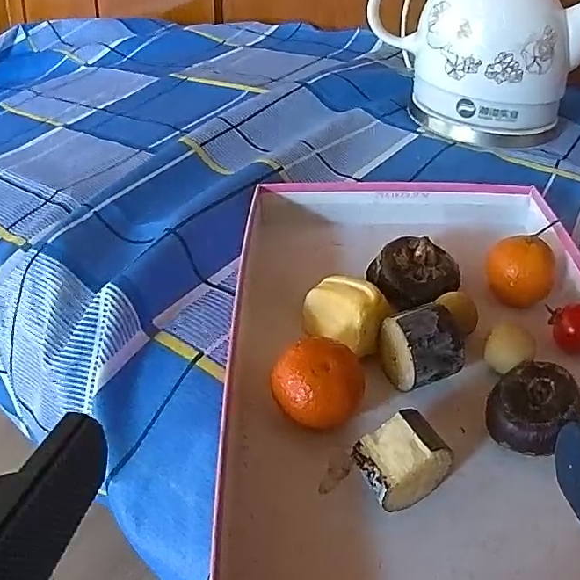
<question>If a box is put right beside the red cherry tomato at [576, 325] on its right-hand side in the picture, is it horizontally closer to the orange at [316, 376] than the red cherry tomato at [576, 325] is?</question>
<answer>no</answer>
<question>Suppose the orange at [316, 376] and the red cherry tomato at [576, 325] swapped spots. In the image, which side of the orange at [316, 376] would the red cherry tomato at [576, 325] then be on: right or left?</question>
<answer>left</answer>
